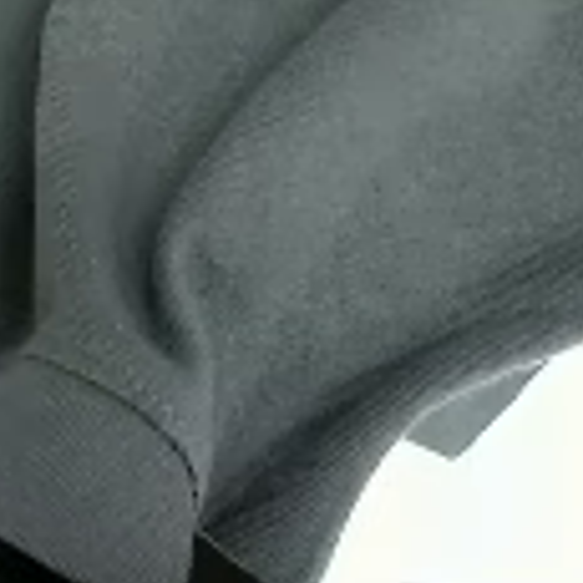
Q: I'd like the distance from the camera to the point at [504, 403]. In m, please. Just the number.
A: 0.381
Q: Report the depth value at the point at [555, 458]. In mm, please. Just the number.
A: 391
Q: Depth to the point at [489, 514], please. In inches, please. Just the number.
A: 15.6
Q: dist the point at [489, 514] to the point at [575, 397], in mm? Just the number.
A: 49
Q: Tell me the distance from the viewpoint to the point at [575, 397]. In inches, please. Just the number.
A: 15.1
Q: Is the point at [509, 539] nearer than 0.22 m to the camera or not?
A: nope
